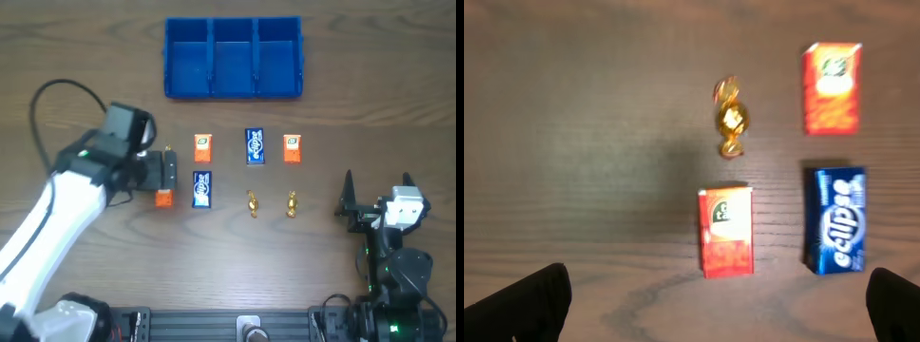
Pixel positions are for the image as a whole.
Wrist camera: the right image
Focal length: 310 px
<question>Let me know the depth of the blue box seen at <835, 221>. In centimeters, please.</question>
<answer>20.4 cm.</answer>
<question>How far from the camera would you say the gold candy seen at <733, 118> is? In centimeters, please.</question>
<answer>21.5 cm.</answer>
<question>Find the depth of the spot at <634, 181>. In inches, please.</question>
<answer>8.8 in.</answer>
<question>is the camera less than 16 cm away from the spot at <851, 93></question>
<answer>No.</answer>
